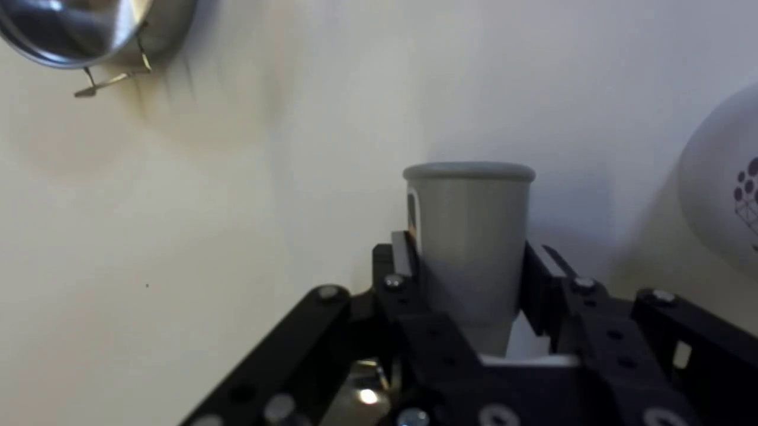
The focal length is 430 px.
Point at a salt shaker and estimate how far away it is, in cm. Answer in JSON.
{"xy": [471, 236], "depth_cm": 14.7}
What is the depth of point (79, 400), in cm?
28.1
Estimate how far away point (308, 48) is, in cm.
20.3
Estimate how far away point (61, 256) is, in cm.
26.0
